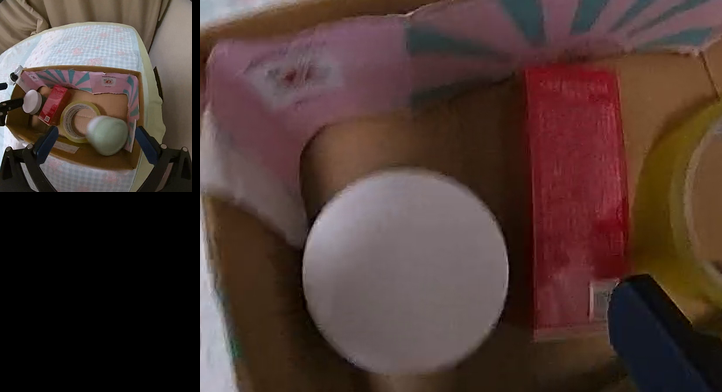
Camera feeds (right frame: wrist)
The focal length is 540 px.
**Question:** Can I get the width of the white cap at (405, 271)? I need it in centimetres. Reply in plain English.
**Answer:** In reality, the white cap at (405, 271) is 6.7 centimetres wide.

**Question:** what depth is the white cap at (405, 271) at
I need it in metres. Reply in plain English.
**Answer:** Relative to the camera, the white cap at (405, 271) sits at a depth of 0.168 metres.

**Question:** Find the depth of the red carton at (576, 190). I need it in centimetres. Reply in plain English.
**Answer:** The camera sees the red carton at (576, 190) at a depth of 18.9 centimetres.

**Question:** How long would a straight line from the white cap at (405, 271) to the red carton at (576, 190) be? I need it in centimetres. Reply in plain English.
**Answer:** Measured point to point, the white cap at (405, 271) and the red carton at (576, 190) are 7.1 centimetres apart.

